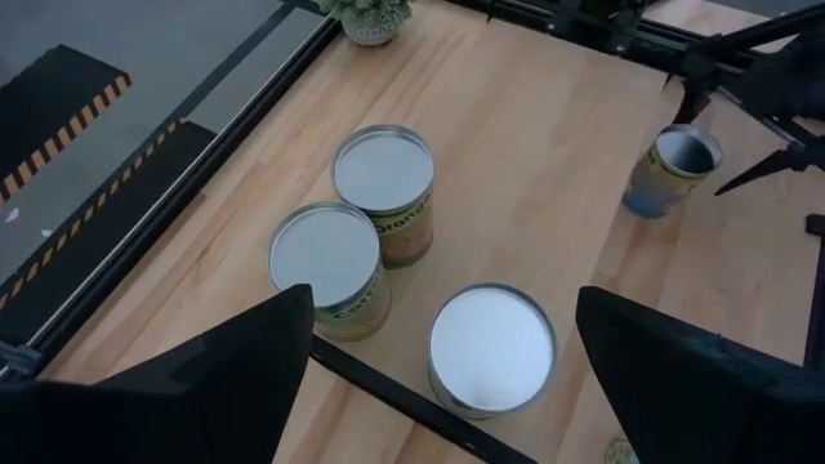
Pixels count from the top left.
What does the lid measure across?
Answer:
Approximately 6.8cm.
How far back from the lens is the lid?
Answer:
Approximately 22.2cm.
